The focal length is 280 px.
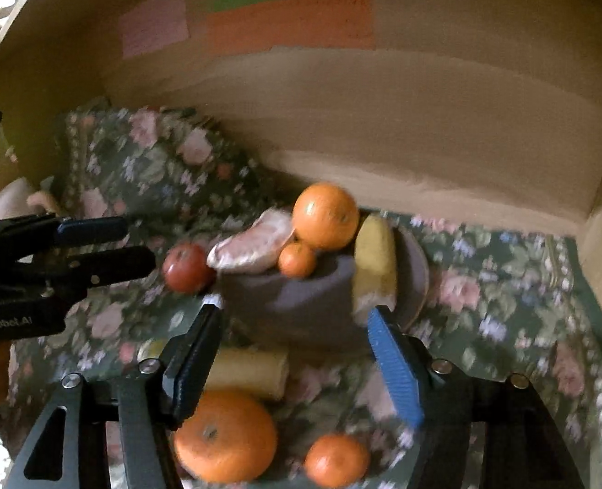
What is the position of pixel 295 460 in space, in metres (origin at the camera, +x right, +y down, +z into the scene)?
(-0.003, 0.140, 0.144)

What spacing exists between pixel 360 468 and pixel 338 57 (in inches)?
13.75

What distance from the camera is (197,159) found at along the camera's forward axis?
12.11 inches

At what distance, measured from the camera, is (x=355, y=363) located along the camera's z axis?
198mm

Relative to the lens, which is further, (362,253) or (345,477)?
(362,253)

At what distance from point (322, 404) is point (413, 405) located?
131 mm

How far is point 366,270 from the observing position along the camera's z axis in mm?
223

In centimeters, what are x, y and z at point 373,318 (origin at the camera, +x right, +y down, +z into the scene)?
(3.1, 3.2, 11.5)

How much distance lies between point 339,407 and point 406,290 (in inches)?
4.50

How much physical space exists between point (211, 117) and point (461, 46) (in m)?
0.33

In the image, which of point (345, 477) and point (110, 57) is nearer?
point (345, 477)

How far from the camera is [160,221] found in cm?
32.6

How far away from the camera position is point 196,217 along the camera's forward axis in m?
0.33

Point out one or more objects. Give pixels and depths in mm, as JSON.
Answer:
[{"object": "red fruit", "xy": [187, 267], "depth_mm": 241}, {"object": "dark plate", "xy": [296, 304], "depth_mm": 241}, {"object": "small orange", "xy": [337, 460], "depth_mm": 120}, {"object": "peeled pink segment", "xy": [252, 245], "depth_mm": 262}]

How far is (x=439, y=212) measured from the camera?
0.32m

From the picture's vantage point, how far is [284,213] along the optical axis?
0.31 m

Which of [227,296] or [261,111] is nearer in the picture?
[227,296]

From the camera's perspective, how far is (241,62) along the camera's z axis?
289 millimetres
